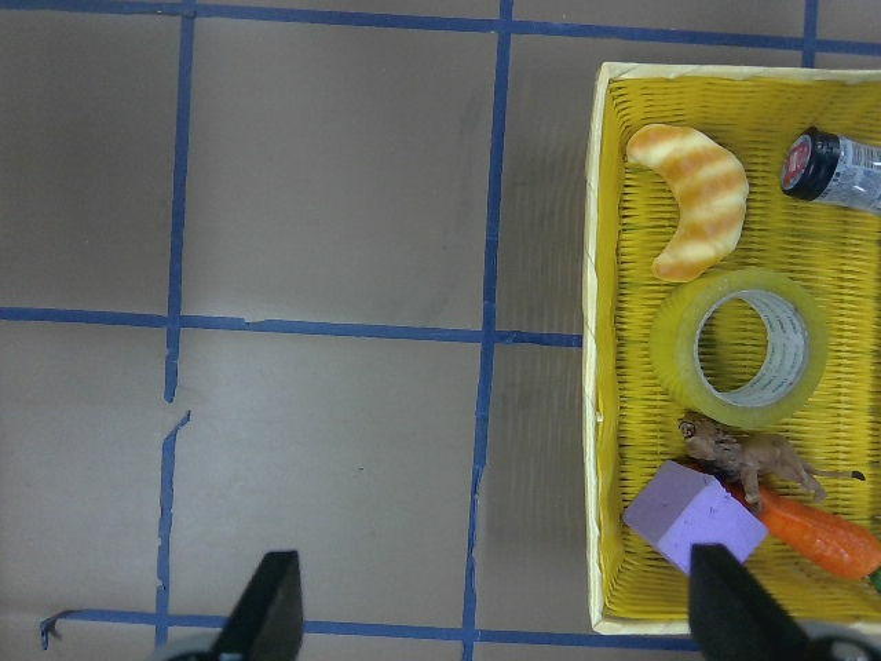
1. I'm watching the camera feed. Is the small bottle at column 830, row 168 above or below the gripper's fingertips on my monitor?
Above
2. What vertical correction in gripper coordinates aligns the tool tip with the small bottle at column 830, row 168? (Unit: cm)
Up: 14.0 cm
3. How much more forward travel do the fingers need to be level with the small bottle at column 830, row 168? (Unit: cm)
29.3 cm
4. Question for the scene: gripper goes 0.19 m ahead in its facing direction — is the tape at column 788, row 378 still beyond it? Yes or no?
Yes
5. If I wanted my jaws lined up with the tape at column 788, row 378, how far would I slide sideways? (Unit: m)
Right: 0.229 m
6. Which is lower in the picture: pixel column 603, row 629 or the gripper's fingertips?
Pixel column 603, row 629
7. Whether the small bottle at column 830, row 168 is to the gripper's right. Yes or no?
Yes
